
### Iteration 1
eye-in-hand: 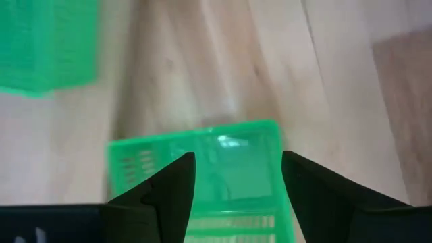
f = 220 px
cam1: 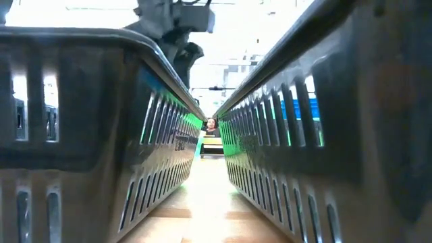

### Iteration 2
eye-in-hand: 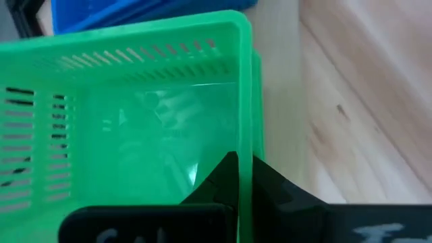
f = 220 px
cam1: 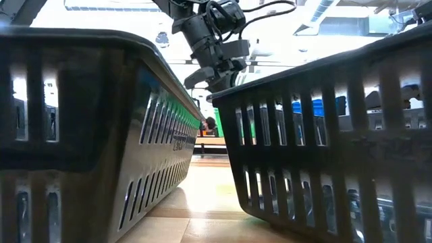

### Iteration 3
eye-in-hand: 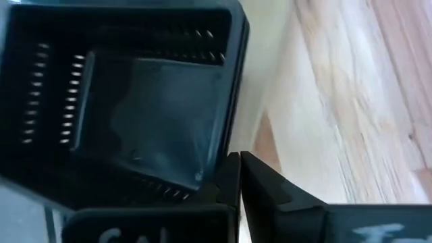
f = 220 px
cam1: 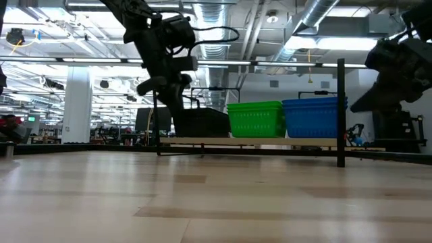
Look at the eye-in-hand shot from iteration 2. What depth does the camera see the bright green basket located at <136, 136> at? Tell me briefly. The bright green basket located at <136, 136> sits about 190mm away.
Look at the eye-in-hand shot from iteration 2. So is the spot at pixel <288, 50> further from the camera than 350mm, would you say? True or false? False
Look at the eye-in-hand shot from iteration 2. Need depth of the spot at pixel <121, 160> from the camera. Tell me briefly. About 193mm.
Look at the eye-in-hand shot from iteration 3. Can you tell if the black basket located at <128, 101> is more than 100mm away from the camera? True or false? True
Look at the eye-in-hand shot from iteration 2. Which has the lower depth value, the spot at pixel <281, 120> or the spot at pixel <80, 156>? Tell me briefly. The closer one is the spot at pixel <281, 120>.
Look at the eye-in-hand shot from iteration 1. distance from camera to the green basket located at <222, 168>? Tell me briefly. Approximately 213mm.
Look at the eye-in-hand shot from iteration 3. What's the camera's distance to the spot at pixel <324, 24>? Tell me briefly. 171mm.
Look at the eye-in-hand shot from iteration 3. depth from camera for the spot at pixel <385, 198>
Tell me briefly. Around 148mm.
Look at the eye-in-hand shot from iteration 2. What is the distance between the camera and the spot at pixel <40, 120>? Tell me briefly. I'd say 175mm.
